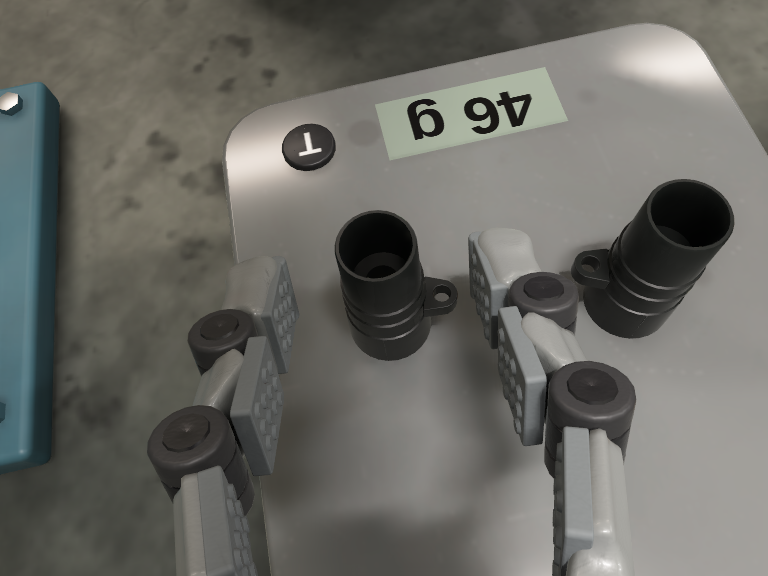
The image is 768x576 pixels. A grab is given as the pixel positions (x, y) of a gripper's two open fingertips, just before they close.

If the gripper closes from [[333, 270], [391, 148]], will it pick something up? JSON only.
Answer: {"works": false, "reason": "finger_hits_object"}

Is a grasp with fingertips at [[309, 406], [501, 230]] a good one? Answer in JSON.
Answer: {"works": true}

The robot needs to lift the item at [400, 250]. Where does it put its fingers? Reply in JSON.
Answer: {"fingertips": [[368, 382], [429, 240]]}

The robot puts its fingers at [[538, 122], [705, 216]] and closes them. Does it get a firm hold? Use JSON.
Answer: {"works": false, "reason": "slips"}

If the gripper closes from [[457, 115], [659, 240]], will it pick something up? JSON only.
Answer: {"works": false, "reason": "finger_hits_object"}

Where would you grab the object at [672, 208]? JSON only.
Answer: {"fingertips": [[604, 211], [651, 356]]}

